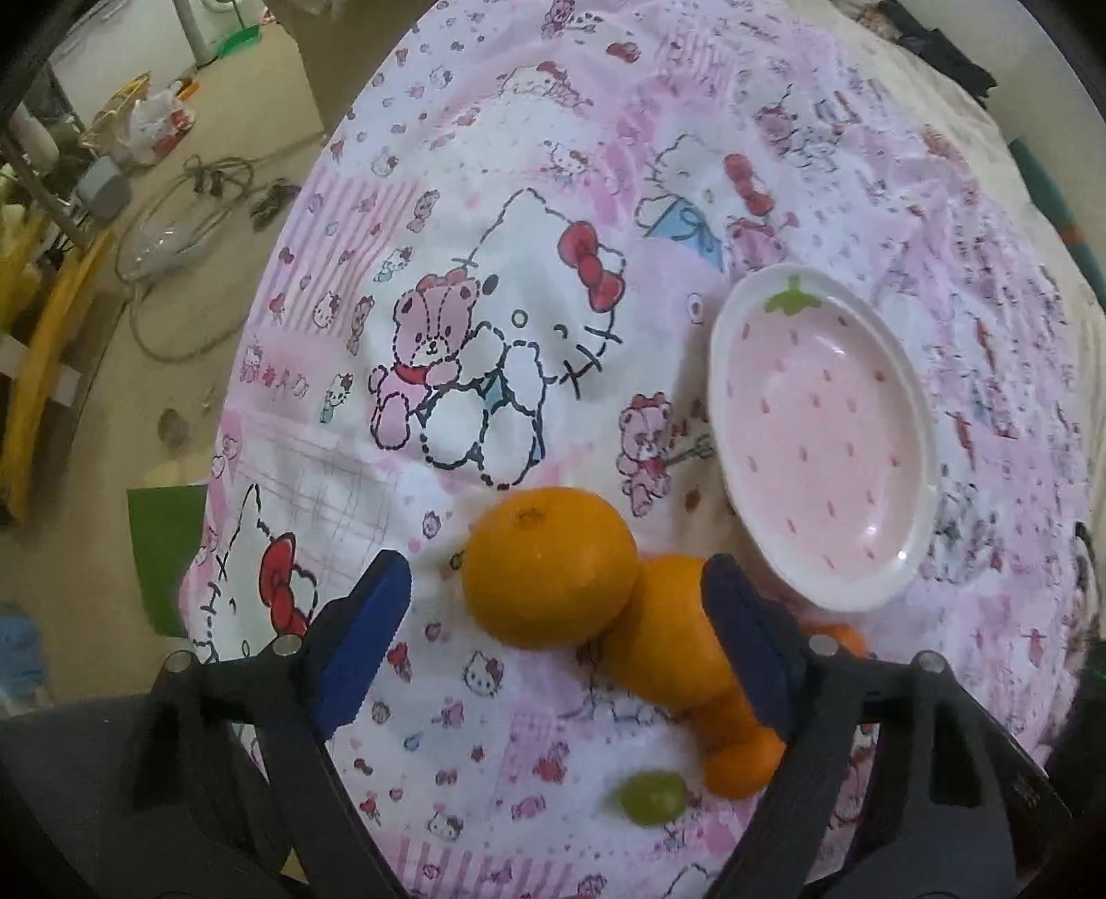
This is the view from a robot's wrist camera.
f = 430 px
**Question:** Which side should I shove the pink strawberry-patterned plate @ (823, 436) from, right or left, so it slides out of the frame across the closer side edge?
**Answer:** left

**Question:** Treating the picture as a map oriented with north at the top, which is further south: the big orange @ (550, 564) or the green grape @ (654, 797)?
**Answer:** the green grape

